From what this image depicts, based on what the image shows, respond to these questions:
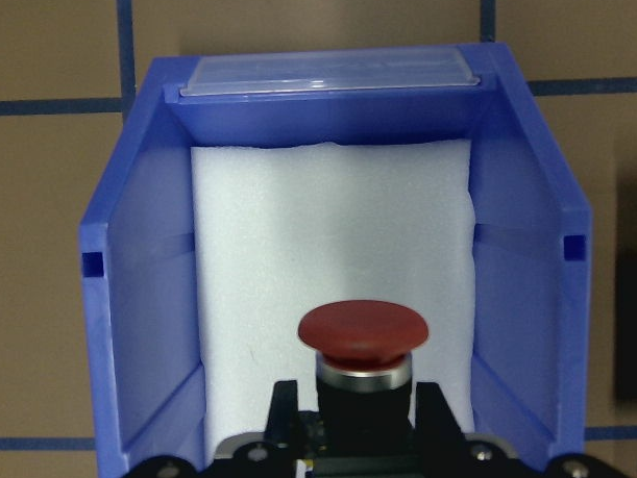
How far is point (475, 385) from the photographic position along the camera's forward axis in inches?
11.42

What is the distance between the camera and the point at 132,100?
1.065 feet

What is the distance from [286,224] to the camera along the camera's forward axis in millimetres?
297

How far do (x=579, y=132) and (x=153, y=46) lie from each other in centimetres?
28.9

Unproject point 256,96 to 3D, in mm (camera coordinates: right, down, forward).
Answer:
(-33, -76, 259)

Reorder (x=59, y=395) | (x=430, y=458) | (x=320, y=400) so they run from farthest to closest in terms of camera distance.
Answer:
(x=59, y=395)
(x=320, y=400)
(x=430, y=458)

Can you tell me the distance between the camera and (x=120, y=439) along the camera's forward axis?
0.662 feet

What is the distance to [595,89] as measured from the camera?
1.040 feet

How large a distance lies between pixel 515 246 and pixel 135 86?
0.849 feet

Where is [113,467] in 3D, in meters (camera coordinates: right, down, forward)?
(-0.085, 0.095, 0.202)

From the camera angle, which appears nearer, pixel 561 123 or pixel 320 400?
pixel 320 400

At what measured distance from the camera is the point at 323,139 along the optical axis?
29.3cm

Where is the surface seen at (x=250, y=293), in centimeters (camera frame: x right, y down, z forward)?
(-4.2, 3.4, 30.1)

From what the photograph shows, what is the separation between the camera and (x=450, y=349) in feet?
0.987

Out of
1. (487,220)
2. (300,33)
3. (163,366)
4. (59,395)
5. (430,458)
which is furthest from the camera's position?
(59,395)

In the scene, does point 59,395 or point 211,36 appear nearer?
point 211,36

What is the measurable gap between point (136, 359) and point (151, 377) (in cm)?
2.1

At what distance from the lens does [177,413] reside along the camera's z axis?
0.856 ft

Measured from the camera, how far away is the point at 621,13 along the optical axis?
31.2 cm

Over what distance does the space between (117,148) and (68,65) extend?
0.144 metres

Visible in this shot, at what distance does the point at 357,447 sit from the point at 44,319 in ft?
0.972

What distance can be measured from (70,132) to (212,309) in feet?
0.511

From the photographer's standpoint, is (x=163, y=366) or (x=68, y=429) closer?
(x=163, y=366)
